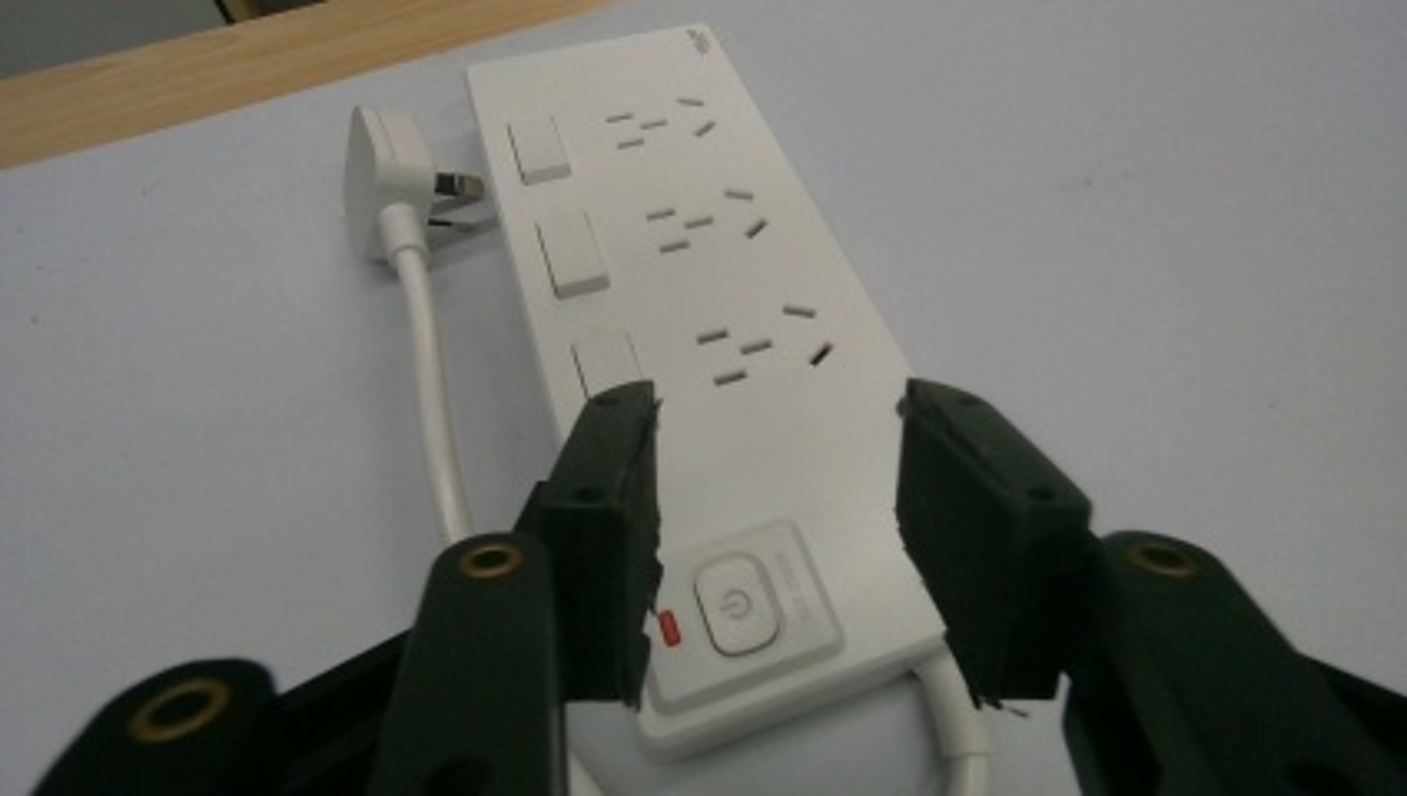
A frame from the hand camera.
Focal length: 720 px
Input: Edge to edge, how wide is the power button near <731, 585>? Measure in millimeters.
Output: 14
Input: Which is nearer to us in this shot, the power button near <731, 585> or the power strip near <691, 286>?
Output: power button
